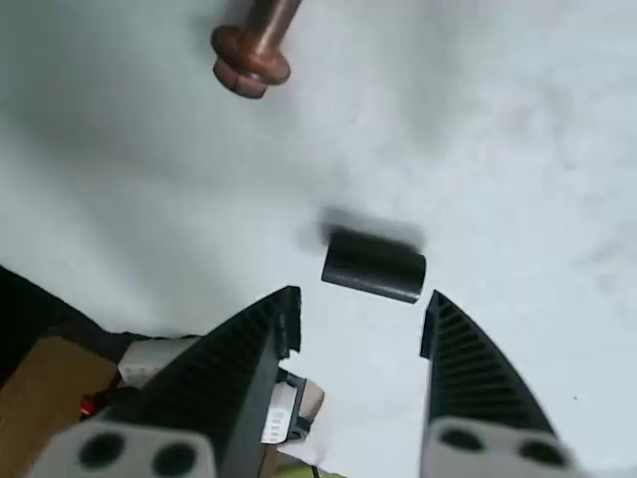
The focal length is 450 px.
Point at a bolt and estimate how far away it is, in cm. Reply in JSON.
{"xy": [254, 52], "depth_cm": 10.8}
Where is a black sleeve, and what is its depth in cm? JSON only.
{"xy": [373, 265], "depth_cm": 15.7}
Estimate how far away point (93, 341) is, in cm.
28.3
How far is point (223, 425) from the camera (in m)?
0.082
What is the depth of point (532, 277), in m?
0.156
